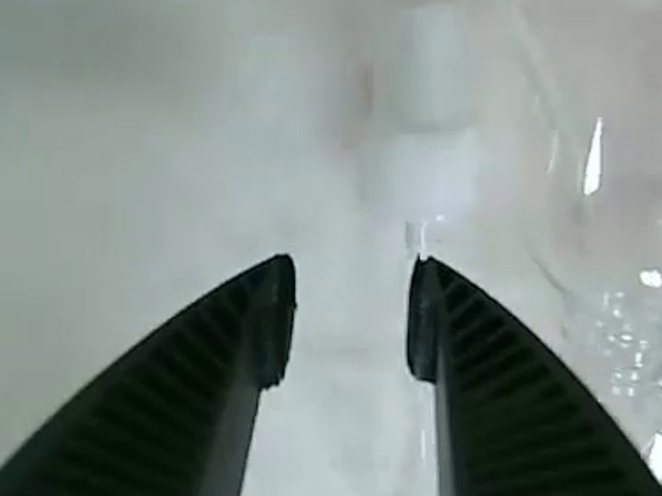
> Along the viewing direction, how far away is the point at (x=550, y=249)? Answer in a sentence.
The point at (x=550, y=249) sits about 188 millimeters away.
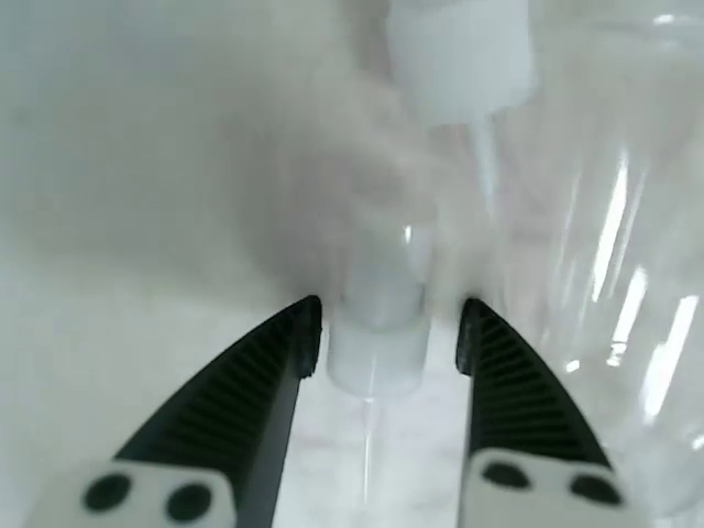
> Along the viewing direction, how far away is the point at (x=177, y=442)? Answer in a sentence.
The point at (x=177, y=442) sits about 89 millimeters away.
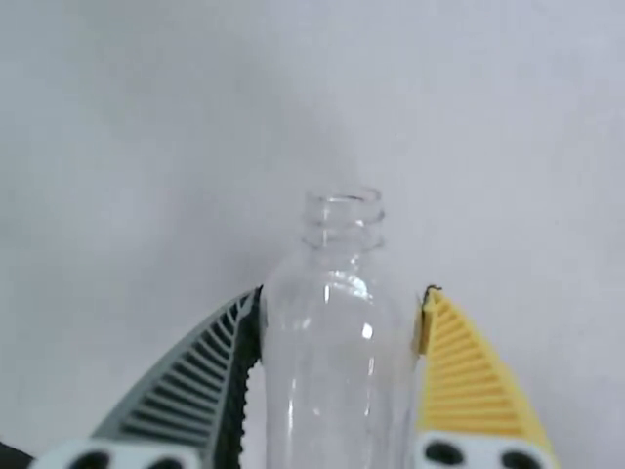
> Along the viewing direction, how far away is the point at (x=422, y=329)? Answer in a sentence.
The point at (x=422, y=329) sits about 125 millimeters away.
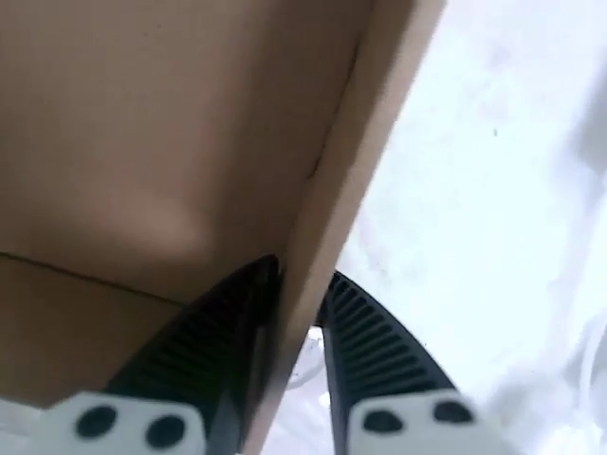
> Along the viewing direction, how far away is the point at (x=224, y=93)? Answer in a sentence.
The point at (x=224, y=93) sits about 124 millimeters away.
